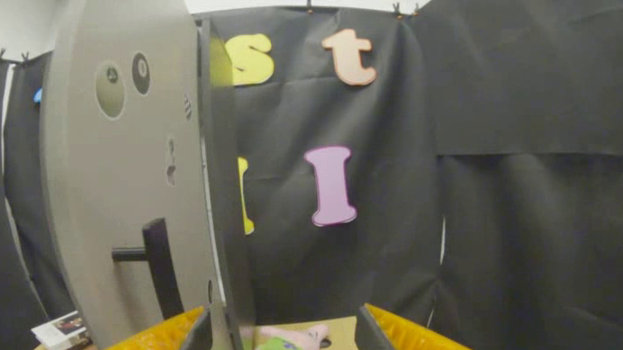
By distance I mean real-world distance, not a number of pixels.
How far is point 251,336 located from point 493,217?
833mm

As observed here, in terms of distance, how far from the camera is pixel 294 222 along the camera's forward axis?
39.84 inches

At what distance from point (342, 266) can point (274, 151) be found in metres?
0.545

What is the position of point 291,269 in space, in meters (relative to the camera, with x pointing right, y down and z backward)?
(-0.069, 0.395, -1.007)

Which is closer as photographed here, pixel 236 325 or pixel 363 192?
pixel 236 325

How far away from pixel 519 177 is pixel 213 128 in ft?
2.728

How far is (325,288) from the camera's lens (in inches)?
40.18

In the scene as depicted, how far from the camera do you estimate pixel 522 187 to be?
2.276 ft

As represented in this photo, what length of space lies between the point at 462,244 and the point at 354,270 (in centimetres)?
42.7

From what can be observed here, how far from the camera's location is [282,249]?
100.5 cm

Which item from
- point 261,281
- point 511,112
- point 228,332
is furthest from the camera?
point 261,281

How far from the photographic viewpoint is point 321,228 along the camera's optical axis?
3.349ft

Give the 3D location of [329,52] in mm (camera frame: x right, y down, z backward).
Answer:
(84, -553, -1047)

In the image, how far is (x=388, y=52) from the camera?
1.053 m

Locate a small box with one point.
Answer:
(62, 331)

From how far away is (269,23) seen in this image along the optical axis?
1.031m

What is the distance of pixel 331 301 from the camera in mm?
1023

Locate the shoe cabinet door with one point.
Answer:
[119,167]

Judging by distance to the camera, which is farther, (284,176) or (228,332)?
(284,176)
